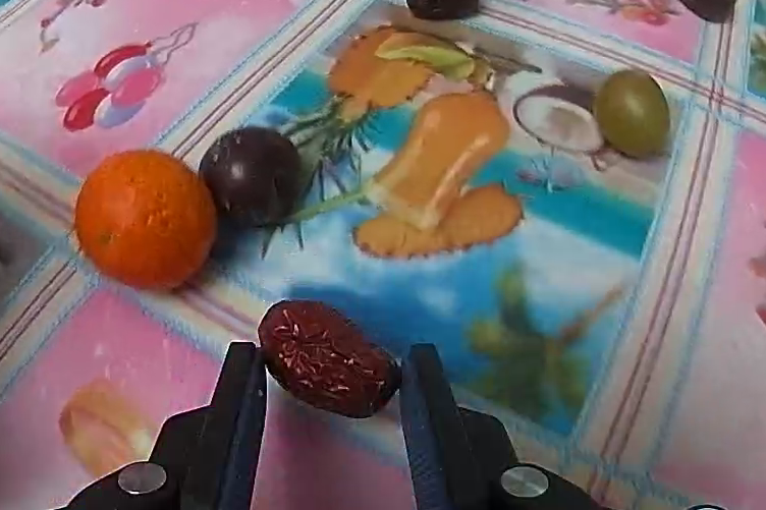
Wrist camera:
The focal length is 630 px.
1. Is the red date less than 3 cm wide?
Yes.
2. Seen in the photo, is the red date positioned left or right of the green fruit at (633, 110)?
Left.
3. Considering only the image's vertical axis, to reach the green fruit at (633, 110), which way does the red date need to move?
Up.
4. On screen, relative to the red date, is the dark fruit at (248, 169) up or down?
Up.
5. Which way along the image's horizontal axis does the green fruit at (633, 110) need to go to meet the dark fruit at (248, 169)? Reply with left or right.
Left.
